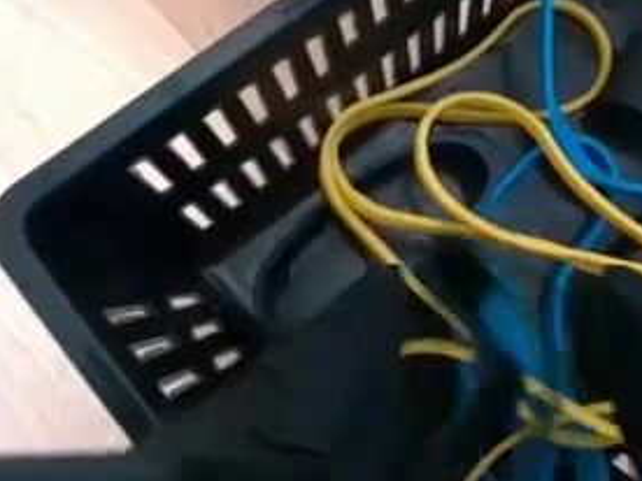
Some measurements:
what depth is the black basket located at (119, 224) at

~13.4 centimeters

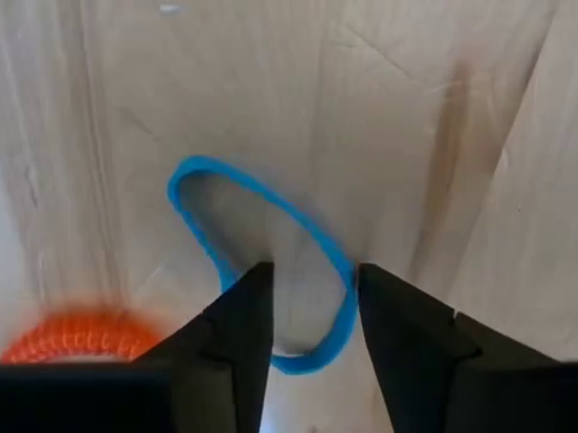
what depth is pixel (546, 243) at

~10.9 centimeters

